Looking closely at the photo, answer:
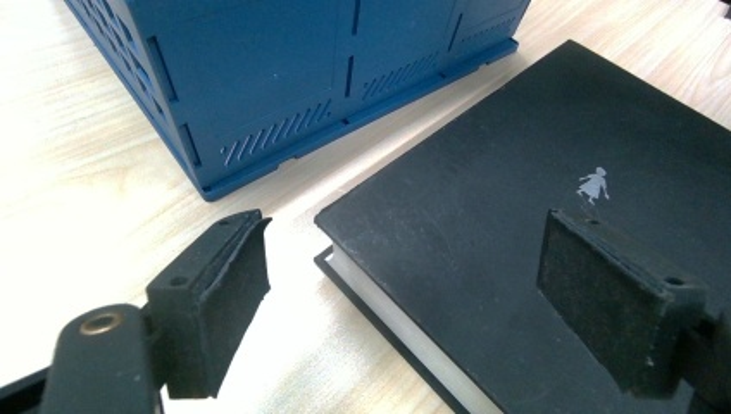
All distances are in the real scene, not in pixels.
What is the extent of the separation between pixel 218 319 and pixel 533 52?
1.008 ft

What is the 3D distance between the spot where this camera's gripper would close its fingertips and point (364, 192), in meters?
0.037

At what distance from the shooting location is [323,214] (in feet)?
0.456

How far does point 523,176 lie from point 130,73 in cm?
18.9

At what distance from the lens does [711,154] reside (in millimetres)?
189

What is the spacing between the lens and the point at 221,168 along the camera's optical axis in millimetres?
172

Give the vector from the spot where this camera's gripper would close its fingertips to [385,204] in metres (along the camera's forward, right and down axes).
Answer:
(0.032, -0.002, -0.009)

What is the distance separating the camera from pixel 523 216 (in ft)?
0.495

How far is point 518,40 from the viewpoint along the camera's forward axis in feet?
0.974

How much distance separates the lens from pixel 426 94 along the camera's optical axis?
0.793ft

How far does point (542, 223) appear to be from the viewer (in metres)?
0.150

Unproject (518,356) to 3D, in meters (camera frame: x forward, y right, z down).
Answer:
(0.120, 0.049, 0.048)

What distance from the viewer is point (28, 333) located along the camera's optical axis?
137mm

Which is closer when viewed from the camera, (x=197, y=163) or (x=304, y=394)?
(x=304, y=394)

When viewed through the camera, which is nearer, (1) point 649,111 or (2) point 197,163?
(2) point 197,163

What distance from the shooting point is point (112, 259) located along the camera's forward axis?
0.512 ft

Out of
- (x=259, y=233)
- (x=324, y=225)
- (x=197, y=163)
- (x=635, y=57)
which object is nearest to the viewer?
(x=259, y=233)

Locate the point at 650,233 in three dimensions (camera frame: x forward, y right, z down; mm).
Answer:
(155, 119, 11)

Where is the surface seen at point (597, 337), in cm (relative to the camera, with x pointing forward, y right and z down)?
(7.6, 4.7, 2.7)

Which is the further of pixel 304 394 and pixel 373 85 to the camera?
pixel 373 85

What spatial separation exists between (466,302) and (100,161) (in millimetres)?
181

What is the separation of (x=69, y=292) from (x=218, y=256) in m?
0.117

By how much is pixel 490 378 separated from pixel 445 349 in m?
0.016

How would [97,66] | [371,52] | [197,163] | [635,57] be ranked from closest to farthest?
[197,163], [371,52], [97,66], [635,57]

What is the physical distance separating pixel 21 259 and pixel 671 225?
272mm

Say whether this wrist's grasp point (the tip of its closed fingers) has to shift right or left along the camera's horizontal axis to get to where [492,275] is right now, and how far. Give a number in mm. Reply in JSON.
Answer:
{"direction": "right", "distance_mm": 36}

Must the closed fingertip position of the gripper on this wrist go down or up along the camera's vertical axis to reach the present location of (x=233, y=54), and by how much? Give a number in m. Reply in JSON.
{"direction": "up", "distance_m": 0.063}
